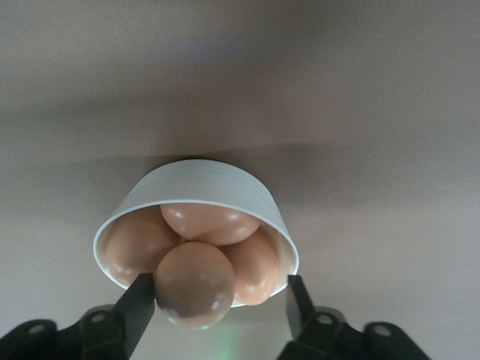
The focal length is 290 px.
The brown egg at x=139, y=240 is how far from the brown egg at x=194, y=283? 2in
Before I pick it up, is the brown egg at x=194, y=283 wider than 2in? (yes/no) no
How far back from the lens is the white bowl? 6in
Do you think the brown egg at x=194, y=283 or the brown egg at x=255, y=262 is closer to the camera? the brown egg at x=194, y=283
